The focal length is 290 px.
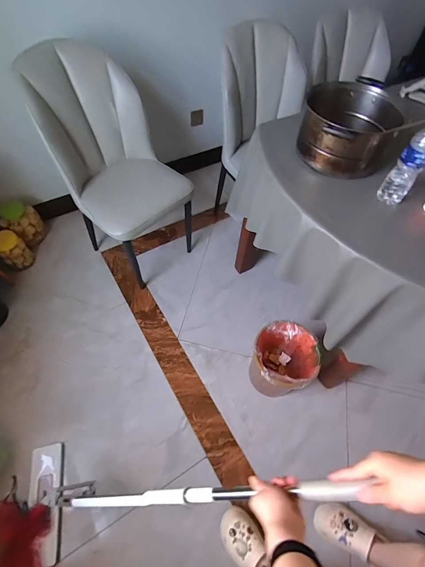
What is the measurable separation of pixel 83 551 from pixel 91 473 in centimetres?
22.4

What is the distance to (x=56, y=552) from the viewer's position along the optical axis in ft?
3.145

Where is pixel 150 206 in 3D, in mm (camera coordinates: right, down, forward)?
(-285, -353, 1318)

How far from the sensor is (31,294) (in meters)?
1.442

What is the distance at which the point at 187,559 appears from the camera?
973mm

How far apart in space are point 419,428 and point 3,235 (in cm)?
204.0

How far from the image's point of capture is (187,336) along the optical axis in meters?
1.381

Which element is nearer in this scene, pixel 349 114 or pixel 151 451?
pixel 349 114

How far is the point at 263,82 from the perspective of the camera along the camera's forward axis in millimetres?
1297

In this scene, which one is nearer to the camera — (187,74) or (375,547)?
(375,547)

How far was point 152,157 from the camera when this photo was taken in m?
1.338

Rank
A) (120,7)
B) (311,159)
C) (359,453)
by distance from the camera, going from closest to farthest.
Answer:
(311,159) < (359,453) < (120,7)

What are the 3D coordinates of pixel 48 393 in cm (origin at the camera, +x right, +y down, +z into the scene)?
(-69.0, 46.2, 121.2)

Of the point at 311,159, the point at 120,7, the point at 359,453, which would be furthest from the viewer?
the point at 120,7

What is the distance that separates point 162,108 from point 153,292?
117.4cm

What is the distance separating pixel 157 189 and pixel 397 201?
0.985 metres

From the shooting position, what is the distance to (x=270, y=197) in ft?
2.868

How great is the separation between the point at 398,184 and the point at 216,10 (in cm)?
103.9

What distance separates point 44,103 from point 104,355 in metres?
1.019

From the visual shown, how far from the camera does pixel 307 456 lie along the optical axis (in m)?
1.128

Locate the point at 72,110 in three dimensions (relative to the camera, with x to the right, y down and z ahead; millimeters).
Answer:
(-550, -677, 1127)

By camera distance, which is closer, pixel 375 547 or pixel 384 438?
pixel 375 547

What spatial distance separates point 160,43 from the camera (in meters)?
1.393
